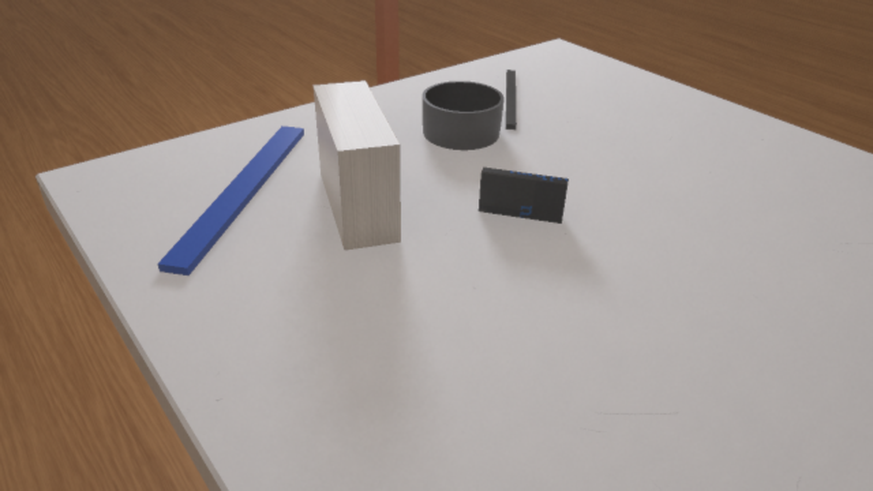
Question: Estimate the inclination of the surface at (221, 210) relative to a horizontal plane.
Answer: 0 deg.

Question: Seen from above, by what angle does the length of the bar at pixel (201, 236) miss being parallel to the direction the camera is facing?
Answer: 10 deg.

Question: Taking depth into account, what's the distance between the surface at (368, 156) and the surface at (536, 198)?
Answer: 0.115 metres.

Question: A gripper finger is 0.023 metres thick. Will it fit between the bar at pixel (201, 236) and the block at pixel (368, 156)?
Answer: Yes.

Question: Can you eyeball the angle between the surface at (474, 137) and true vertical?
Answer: 3 deg.

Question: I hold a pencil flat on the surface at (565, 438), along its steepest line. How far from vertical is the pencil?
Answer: 90 deg.

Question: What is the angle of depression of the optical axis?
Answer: 35 deg.

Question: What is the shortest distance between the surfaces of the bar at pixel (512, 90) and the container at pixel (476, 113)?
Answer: 0.006 metres.

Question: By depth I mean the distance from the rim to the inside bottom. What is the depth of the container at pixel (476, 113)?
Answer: 0.028 metres.

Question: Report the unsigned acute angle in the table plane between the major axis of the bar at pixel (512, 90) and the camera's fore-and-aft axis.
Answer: 4 deg.

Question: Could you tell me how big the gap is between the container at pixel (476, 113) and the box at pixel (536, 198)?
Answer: 0.080 metres.

